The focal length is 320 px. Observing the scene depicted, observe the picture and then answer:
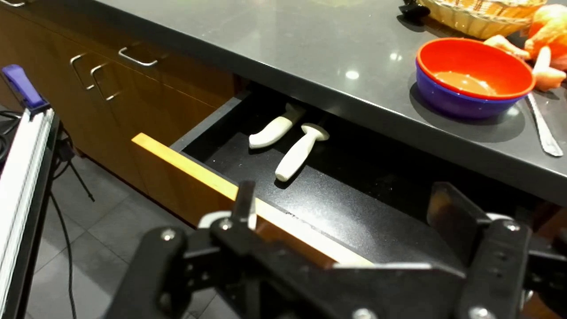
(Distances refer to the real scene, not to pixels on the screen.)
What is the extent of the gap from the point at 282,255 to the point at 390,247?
1.228 ft

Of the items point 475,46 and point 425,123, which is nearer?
point 425,123

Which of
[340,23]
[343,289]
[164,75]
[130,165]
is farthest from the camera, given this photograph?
[130,165]

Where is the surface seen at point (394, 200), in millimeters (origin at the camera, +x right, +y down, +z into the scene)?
(163, 59, 479)

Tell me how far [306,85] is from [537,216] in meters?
0.36

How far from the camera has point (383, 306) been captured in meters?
0.07

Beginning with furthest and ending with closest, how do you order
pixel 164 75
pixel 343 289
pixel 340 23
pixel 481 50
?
pixel 164 75 > pixel 340 23 > pixel 481 50 > pixel 343 289

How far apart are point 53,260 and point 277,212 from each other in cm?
124.9

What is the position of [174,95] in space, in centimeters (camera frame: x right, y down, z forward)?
(-24.8, -14.6, 73.4)

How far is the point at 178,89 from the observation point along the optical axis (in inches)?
28.01

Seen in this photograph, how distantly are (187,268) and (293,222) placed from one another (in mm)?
250

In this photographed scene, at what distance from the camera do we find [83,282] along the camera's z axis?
3.822ft

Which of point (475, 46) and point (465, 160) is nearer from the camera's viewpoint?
point (465, 160)

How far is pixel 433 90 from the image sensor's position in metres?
0.40

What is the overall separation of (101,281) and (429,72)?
125.9 cm

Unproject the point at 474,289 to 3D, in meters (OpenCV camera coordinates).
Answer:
(0.045, 0.031, 0.077)

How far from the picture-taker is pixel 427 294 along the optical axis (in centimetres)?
8.6

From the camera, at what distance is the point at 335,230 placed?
1.447ft

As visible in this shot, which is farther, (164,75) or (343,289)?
(164,75)

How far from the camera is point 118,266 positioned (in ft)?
3.96

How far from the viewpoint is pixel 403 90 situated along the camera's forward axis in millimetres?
459

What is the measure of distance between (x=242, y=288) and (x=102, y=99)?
1.04m

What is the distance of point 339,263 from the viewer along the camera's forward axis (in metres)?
0.33
